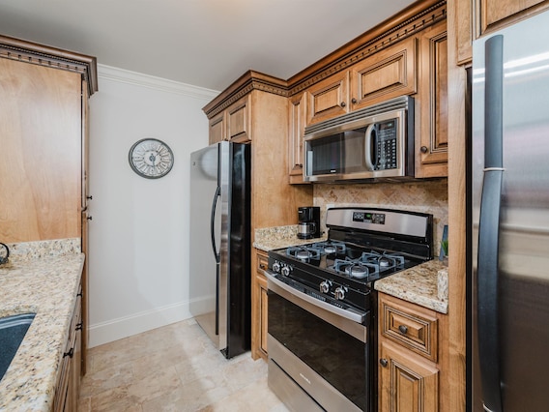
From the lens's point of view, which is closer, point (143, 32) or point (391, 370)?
point (391, 370)

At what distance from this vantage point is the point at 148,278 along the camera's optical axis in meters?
2.84

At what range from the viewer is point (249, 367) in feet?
7.14

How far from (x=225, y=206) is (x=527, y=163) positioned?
6.12 feet

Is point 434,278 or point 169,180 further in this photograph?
point 169,180

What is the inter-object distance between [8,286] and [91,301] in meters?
1.48

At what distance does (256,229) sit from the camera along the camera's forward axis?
2280 mm

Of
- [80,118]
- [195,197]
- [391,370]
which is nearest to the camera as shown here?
[391,370]

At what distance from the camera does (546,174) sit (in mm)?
673

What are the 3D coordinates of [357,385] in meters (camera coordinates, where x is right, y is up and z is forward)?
(0.40, -0.87, 1.31)

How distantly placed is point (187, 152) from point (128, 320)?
1807 mm

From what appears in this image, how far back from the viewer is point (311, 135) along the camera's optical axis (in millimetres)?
2081

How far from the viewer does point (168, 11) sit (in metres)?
1.71

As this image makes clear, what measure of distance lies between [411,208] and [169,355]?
7.56ft

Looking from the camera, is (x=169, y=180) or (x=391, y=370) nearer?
(x=391, y=370)

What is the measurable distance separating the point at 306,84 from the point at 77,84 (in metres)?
1.63

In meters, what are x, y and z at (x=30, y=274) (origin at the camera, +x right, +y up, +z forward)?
(-1.28, -0.36, 1.48)

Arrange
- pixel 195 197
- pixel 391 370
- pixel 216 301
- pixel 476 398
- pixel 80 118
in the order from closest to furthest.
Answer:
pixel 476 398 < pixel 391 370 < pixel 80 118 < pixel 216 301 < pixel 195 197

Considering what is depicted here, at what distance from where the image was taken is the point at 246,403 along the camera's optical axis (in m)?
1.82

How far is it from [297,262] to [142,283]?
1.91m

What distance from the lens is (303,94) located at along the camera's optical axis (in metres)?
2.23

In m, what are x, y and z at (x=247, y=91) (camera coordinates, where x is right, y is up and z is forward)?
(-0.22, 0.96, 2.29)

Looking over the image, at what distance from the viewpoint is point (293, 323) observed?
1.70 metres
